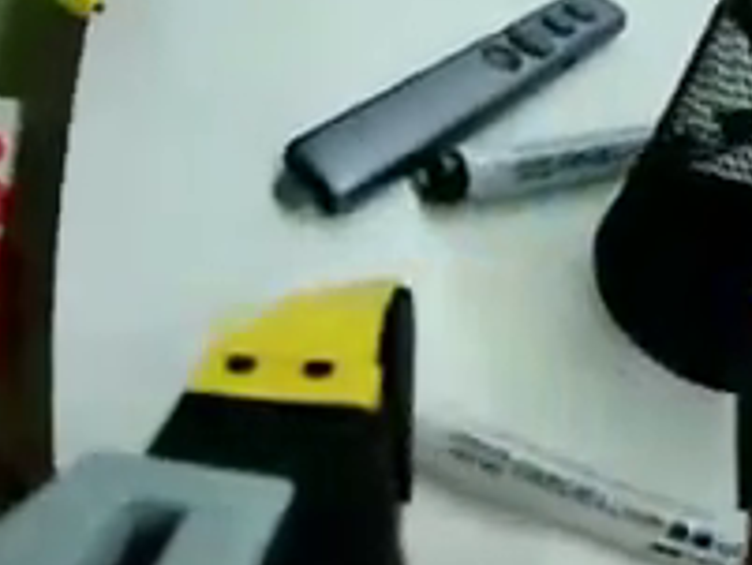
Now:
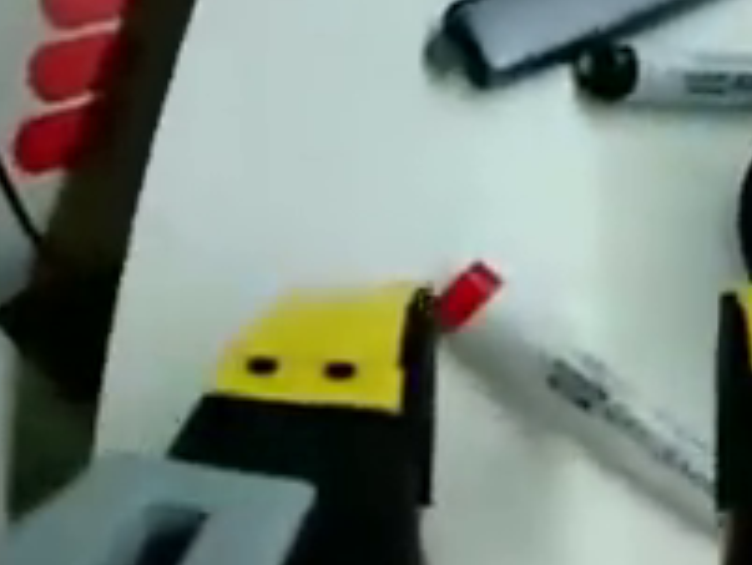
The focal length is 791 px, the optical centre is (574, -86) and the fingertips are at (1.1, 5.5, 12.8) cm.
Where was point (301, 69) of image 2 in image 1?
[166, 227]
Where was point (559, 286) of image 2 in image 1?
[440, 373]
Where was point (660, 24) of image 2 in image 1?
[482, 126]
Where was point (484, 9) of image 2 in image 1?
[319, 144]
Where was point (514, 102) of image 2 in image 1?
[364, 222]
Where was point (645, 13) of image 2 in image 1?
[466, 119]
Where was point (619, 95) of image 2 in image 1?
[458, 196]
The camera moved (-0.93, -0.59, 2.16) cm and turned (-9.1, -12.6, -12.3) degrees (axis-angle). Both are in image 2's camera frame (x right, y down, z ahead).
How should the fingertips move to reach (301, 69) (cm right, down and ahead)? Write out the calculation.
In image 1: (166, 227)
Lens distortion: too large to triangulate
Depth: about 17.3 cm
Right of the camera: about -6.3 cm
Down from the camera: about 3.6 cm
From the fingertips = (right, down, depth) - fingertips = (-6.3, 3.6, 17.3) - (1.1, 5.5, 12.8) = (-7.4, -1.9, 4.5) cm
Between the fingers? no
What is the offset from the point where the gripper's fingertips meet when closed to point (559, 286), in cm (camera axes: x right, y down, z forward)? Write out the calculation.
In image 1: (440, 373)
Lens distortion: too large to triangulate
Depth: about 15.8 cm
Right of the camera: about -0.3 cm
Down from the camera: about 8.1 cm
From the fingertips = (right, down, depth) - fingertips = (-0.3, 8.1, 15.8) - (1.1, 5.5, 12.8) = (-1.4, 2.6, 3.0) cm
Between the fingers? no
